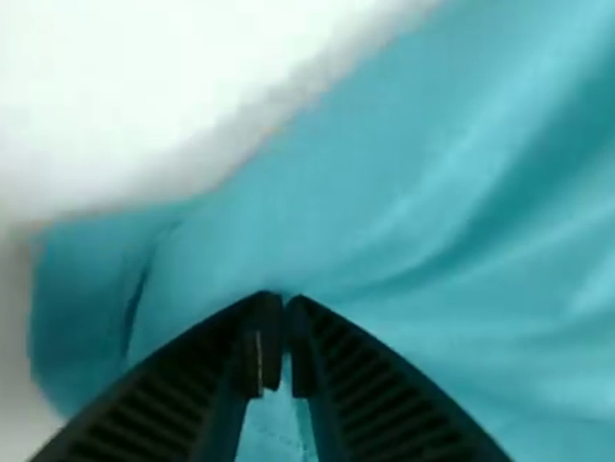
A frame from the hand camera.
Question: How far is pixel [121, 403] from where the picture was taken, in cm? Digits only.
Answer: 9.8

Question: How far does the teal shirt located at [523, 207] lie from the point of view of this shot, in cm? Digits only.
Answer: 13.1

Question: In this picture, how far from the camera is pixel [409, 293], in cm? Digits only.
Answer: 13.7

Question: Along the viewing direction, how far away is pixel [303, 243], in cm? Digits only.
Answer: 12.5

Question: Please determine how far apart pixel [355, 247] and the teal shirt located at [523, 207] are. (in cm) Digits only.
Answer: 3.4

Question: Does pixel [355, 247] sit beyond the 20 centimeters mark from the camera? Yes or no?
Answer: no

Question: I need the actual distance from pixel [403, 202] to pixel [121, 403], not the on-screen one. (in cm) Digits only.
Answer: 6.1

Question: Is pixel [403, 202] more distant from the camera than 5.4 centimeters? Yes or no?
Answer: yes

